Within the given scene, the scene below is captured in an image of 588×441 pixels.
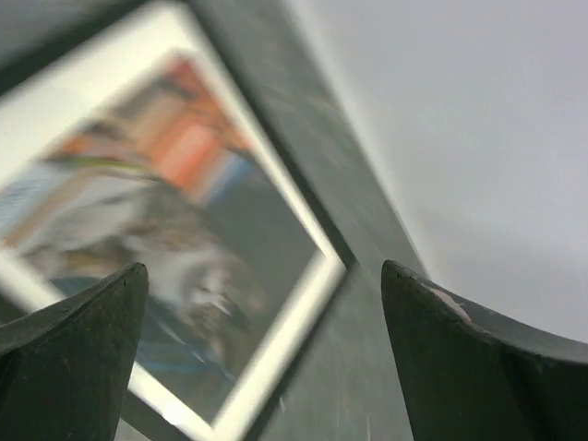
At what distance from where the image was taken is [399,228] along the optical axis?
0.718m

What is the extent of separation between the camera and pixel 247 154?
46.6 centimetres

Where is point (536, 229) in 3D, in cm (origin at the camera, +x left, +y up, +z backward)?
(-36.2, -1.3, -61.6)

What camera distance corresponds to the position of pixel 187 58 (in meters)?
0.410

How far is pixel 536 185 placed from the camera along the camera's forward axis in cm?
56.9

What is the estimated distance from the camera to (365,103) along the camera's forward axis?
0.605 metres

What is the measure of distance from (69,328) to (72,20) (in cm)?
33.8

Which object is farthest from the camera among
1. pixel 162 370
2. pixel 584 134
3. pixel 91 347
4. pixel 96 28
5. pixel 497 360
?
pixel 584 134

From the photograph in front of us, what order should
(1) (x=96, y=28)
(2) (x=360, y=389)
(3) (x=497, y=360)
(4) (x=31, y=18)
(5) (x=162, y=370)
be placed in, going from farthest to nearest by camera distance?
(2) (x=360, y=389) > (5) (x=162, y=370) > (1) (x=96, y=28) > (4) (x=31, y=18) > (3) (x=497, y=360)

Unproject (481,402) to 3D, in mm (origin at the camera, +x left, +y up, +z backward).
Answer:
(-37, -36, -81)

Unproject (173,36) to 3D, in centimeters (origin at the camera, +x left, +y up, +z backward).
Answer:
(12.3, 18.7, -39.7)

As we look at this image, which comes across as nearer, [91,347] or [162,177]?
[91,347]

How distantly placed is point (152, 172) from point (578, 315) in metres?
0.719

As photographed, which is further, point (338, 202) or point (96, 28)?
point (338, 202)

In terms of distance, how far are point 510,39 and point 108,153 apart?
451 mm

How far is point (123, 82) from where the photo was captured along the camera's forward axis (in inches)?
14.11

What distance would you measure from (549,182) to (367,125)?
0.850 ft

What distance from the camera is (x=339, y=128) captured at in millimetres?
598

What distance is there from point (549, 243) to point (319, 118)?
0.396 m

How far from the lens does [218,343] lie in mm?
426

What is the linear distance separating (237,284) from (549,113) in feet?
1.399

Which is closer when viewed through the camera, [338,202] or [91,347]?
[91,347]

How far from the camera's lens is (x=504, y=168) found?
574 mm
